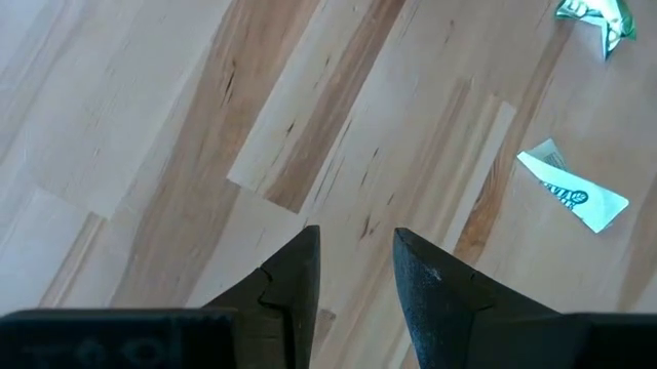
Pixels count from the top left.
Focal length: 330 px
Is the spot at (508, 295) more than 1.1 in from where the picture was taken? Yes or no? yes
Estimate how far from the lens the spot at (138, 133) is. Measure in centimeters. 18.0
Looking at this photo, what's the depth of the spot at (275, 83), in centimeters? 18.6
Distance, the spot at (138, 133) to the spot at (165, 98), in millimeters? 24
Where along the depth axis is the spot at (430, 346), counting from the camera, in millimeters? 80
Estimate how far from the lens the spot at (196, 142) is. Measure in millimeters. 182
